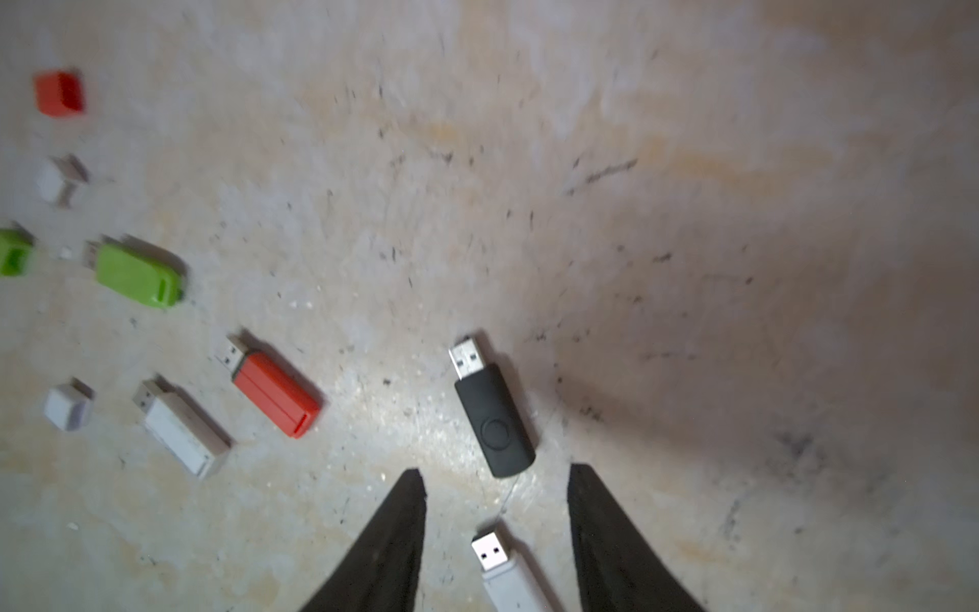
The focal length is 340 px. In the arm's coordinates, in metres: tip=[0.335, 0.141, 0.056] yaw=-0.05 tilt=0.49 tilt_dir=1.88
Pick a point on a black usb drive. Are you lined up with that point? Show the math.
Black usb drive: pixel (481, 385)
Going straight down, the gripper lands at: (512, 441)
Offset right in the picture ≈ -0.012 m
Offset up in the picture ≈ 0.019 m
Picture right, in the arm's axes = (cos(yaw), sin(yaw)) = (cos(-0.05), sin(-0.05)) = (0.999, -0.050)
Picture up, in the arm's axes = (-sin(yaw), cos(yaw)) = (0.050, 0.999)
Move = offset right × picture right + offset up × picture up = -0.012 × (0.999, -0.050) + 0.019 × (0.050, 0.999) = (-0.011, 0.020) m
New position = tip + move = (0.335, 0.141) + (-0.011, 0.020) = (0.324, 0.161) m
Distance to move = √((-0.011)² + 0.020²) = 0.023 m
Lined up (within 0.02 m)? 0.023 ≥ 0.02, so no
